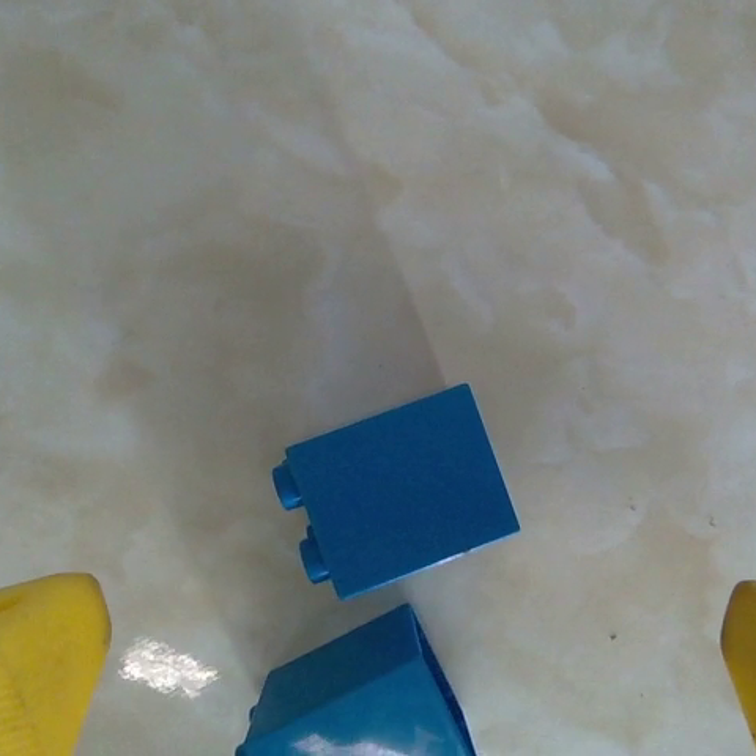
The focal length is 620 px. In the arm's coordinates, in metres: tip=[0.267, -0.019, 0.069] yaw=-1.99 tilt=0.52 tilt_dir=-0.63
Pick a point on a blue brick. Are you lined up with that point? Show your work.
Blue brick: at (397, 492)
Spot straight below the gripper: (398, 567)
Offset right in the picture ≈ 0.000 m
Offset up in the picture ≈ 0.014 m
Picture right, in the arm's axes = (cos(yaw), sin(yaw)) = (cos(-1.99), sin(-1.99)) = (-0.407, -0.913)
Picture up, in the arm's axes = (-sin(yaw), cos(yaw)) = (0.913, -0.407)
Move = offset right · picture right + offset up · picture up = 0.000 · (-0.407, -0.913) + 0.014 · (0.913, -0.407) = (0.013, -0.006) m
Goal = tip + move = (0.267, -0.019) + (0.013, -0.006) = (0.280, -0.025) m
Length of the move = √(0.013² + (-0.006)²) = 0.014 m
Lined up (within 0.02 m)? 0.014 < 0.02, so yes
